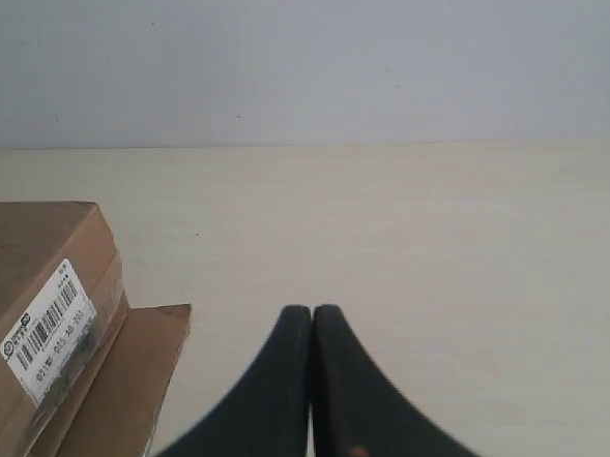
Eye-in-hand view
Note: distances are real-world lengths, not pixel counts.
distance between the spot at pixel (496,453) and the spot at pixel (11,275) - 30.2 cm.
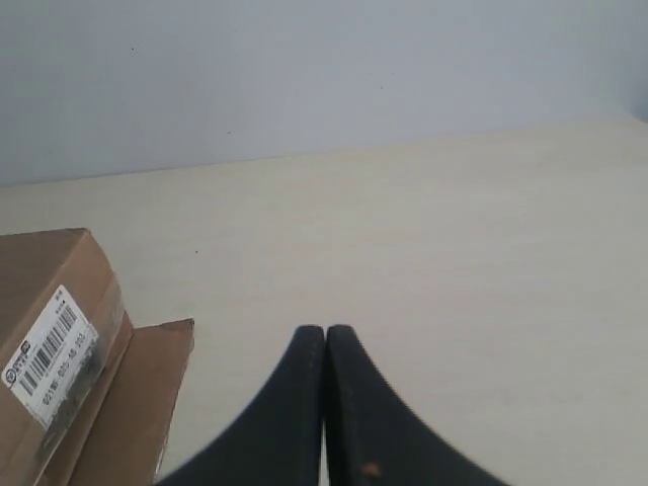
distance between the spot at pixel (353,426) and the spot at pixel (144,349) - 35.6 cm.
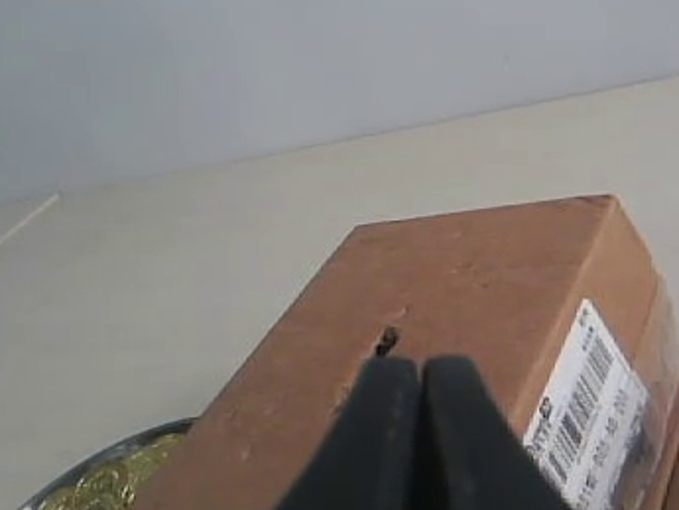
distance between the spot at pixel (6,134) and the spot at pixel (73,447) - 58.7 cm.
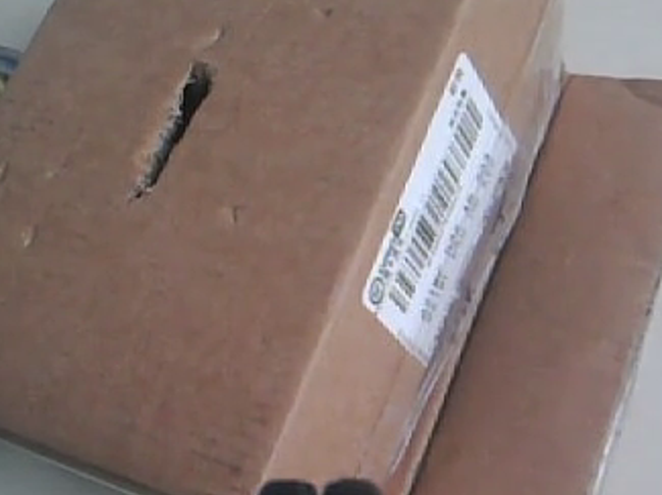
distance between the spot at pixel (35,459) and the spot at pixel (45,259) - 12.9 cm.
